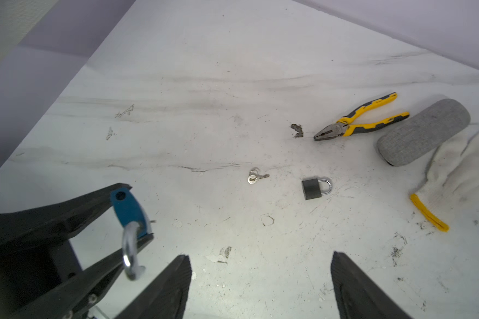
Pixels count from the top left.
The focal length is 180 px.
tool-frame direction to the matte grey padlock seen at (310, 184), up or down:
down
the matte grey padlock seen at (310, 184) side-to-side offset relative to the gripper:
9.4 cm to the right
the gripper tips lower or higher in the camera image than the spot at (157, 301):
higher
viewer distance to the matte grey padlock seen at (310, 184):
32.4 cm
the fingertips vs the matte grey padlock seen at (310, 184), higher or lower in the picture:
lower
